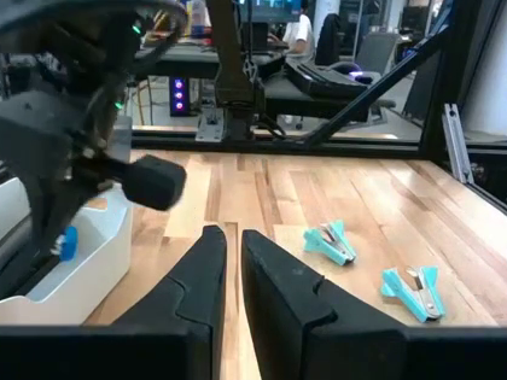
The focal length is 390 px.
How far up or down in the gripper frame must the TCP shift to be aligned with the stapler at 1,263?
down by 13.2 cm
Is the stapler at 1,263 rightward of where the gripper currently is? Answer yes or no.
no
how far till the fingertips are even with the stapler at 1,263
19.7 cm
